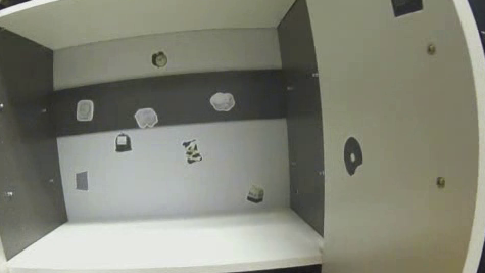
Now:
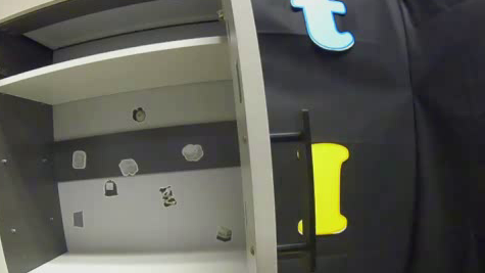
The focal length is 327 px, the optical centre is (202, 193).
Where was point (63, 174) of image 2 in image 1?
[64, 127]
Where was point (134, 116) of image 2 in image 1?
[153, 60]
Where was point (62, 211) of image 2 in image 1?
[62, 171]
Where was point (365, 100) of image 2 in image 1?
hidden
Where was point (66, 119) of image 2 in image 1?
[69, 65]
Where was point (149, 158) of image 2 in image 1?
[169, 109]
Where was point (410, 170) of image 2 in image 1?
hidden
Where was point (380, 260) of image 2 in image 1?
hidden
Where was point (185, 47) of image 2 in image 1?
out of view
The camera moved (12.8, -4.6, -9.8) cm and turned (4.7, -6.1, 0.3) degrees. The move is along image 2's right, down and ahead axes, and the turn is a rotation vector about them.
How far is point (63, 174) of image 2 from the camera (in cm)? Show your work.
Match in image 1: (64, 127)
Lens distortion: too large to triangulate
Estimated depth ≈ 77.5 cm
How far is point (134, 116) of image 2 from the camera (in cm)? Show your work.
Match in image 1: (153, 60)
Lens distortion: too large to triangulate
Estimated depth ≈ 73.9 cm
